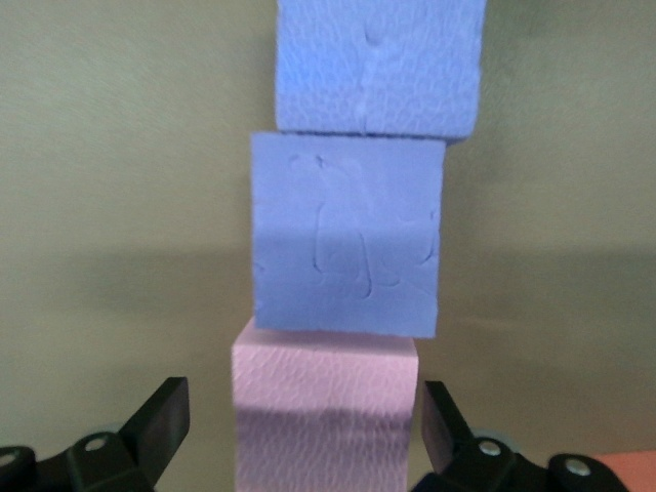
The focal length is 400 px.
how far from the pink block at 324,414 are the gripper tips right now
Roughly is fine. The gap is 0.03 m.
